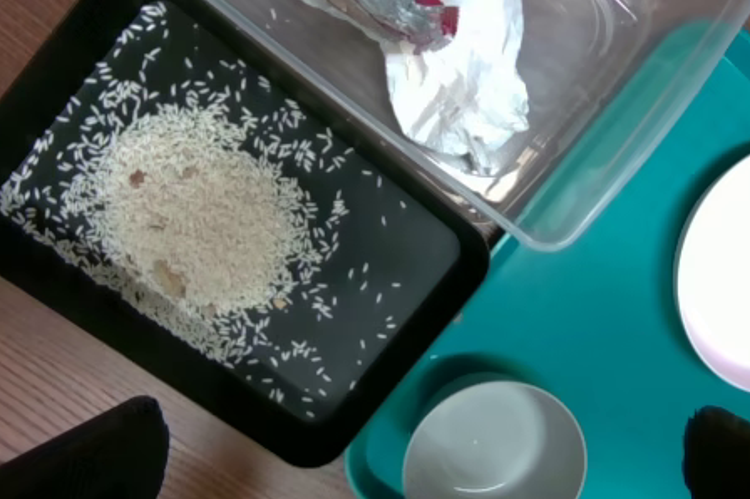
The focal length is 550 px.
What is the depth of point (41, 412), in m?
0.350
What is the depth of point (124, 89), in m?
0.325
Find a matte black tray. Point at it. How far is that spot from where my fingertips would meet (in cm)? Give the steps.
Where the fingertips would meet: pixel (423, 428), depth ≈ 9.5 cm
Matte black tray: pixel (395, 243), depth ≈ 36.2 cm
Forward = object depth - fingertip depth = 36.2 - 9.5 = 26.7 cm
Right of the fingertips ≈ -2.1 cm
Down from the fingertips ≈ -2.9 cm
Straight-line distance = √(forward² + right² + down²) = √(26.7² + (-2.1)² + (-2.9)²) = 26.9 cm
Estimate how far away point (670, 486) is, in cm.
41.9
